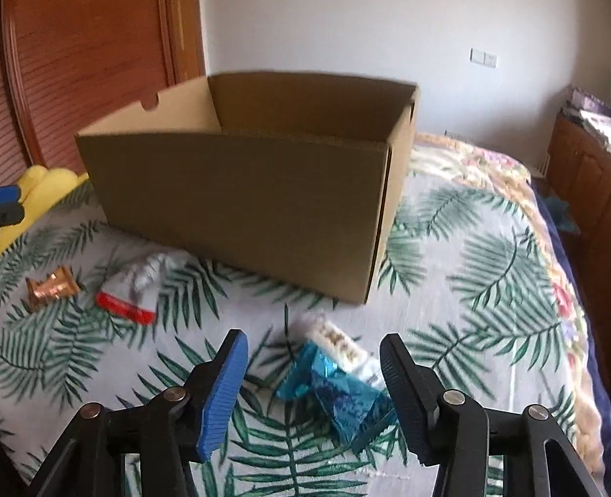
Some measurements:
I'd like to know how much farther pixel (118,249) is than pixel (470,350) from where the camera is.
A) 3 in
B) 4 in
B)
I'd like to know how much farther pixel (129,60) is than pixel (133,282) from where the camera is.
A) 17 in
B) 24 in
C) 12 in
D) 9 in
B)
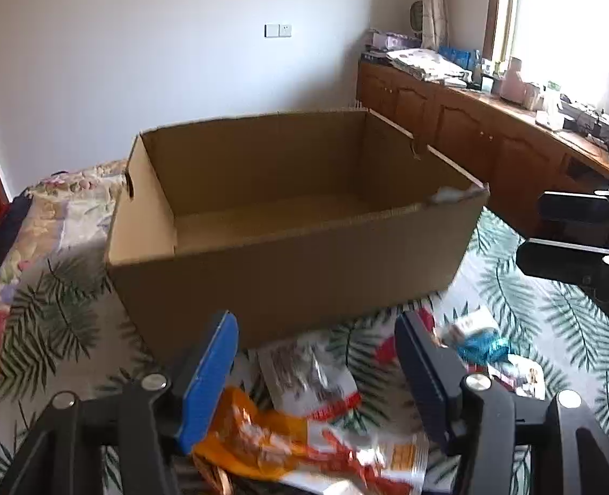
I'd like to know how much farther pixel (95,61) is than pixel (356,297) from where the camera is.
A) 42 in
B) 24 in
A)
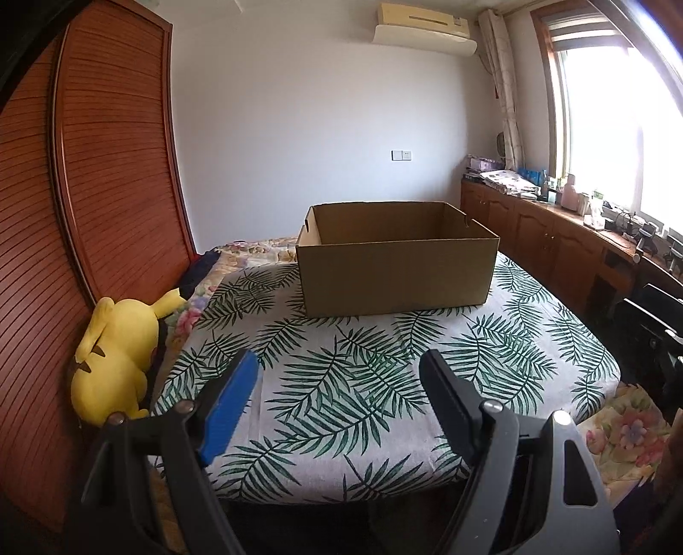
I'd like to know how much farther pixel (275,165) is than pixel (352,492) from where the camera is.
A) 12 in
B) 38 in
C) 21 in
D) 69 in
D)
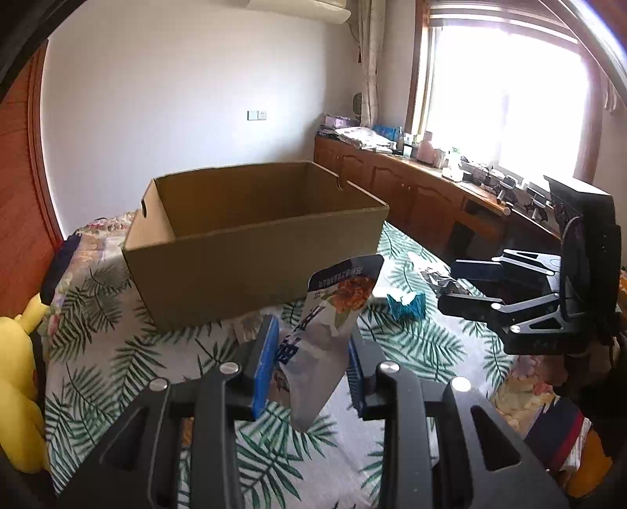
I'd like to know how much farther pixel (284,124) is than pixel (392,167) from where the camera is.
A) 4 in
B) 7 in
C) 11 in
D) 17 in
D)
